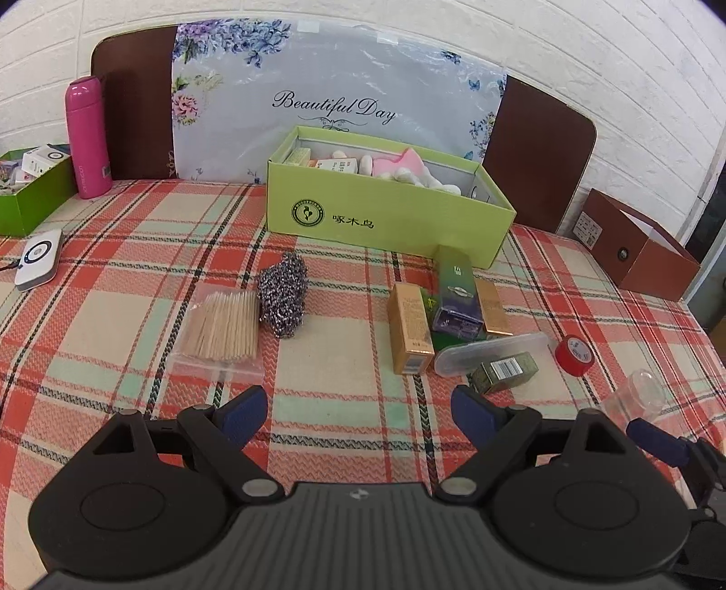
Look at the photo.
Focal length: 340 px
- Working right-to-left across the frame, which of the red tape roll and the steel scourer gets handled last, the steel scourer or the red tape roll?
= the steel scourer
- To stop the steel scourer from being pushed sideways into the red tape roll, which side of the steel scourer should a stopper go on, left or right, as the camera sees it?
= right
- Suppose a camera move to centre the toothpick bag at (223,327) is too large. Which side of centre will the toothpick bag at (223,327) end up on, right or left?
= right
